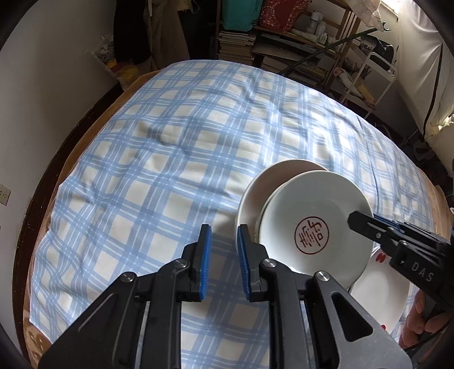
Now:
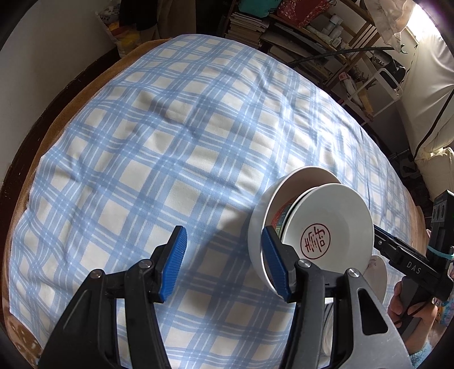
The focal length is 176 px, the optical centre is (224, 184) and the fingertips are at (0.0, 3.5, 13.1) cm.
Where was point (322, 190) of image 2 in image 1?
[300, 180]
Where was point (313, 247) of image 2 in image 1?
[311, 242]
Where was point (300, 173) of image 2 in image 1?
[277, 168]
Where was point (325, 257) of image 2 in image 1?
[325, 251]
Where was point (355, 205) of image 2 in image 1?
[346, 191]
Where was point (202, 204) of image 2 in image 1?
[195, 211]
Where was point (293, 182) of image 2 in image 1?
[272, 178]
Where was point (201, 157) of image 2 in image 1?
[192, 170]
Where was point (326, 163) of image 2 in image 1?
[321, 158]
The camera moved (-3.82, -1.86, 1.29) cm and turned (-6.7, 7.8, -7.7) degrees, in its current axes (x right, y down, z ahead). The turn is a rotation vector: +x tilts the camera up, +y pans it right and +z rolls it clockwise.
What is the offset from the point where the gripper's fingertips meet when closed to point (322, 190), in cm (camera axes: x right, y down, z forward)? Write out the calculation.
Match in image 1: (300, 180)
Lens distortion: too large to triangulate
Depth by eye ≈ 14.0 cm
Right of the camera ≈ 8.8 cm
Down from the camera ≈ 0.5 cm
From the fingertips = (right, down, depth) − fingertips = (8.8, 0.5, 14.0) − (0.0, 3.5, 13.1) = (8.8, -3.0, 0.9) cm
Between the fingers? no
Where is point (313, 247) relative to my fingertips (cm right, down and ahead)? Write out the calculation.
Match in image 1: (311, 242)
Lens distortion: too large to triangulate
Depth by eye ≈ 16.0 cm
Right of the camera ≈ 9.5 cm
Down from the camera ≈ 6.6 cm
From the fingertips = (right, down, depth) − fingertips = (9.5, 6.6, 16.0) − (0.0, 3.5, 13.1) = (9.5, 3.1, 2.9) cm
Between the fingers? no
